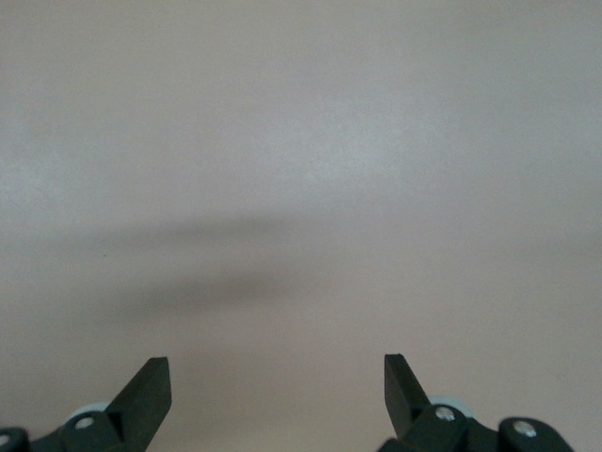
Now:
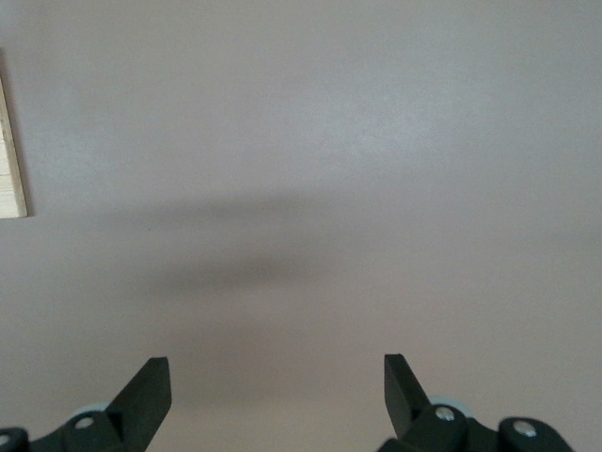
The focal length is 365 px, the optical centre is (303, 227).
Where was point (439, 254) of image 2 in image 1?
[394, 275]
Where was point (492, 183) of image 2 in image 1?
[441, 206]
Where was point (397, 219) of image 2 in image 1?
[353, 242]
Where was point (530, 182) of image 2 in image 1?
[476, 205]
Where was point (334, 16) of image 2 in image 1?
[289, 49]
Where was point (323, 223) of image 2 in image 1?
[281, 247]
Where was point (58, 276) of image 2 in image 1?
[3, 307]
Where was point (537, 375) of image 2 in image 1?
[490, 389]
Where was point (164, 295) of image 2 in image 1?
[119, 323]
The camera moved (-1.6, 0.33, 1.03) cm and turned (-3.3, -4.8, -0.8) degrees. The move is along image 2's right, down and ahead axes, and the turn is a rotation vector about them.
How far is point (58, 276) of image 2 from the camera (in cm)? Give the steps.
Same point in image 1: (3, 307)
Lens distortion: small
Corrected for the turn = (3, 307) rotated by (3.3, 4.8, 0.8) degrees = (53, 277)
Shift in x = 53 - 58 = -5 px, too small to triangulate
Depth ~ 56.5 cm
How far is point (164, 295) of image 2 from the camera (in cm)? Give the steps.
Same point in image 1: (119, 323)
Lens distortion: small
Corrected for the turn = (119, 323) rotated by (3.3, 4.8, 0.8) degrees = (157, 295)
Shift in x = 157 - 164 = -7 px, too small to triangulate
Depth ~ 56.3 cm
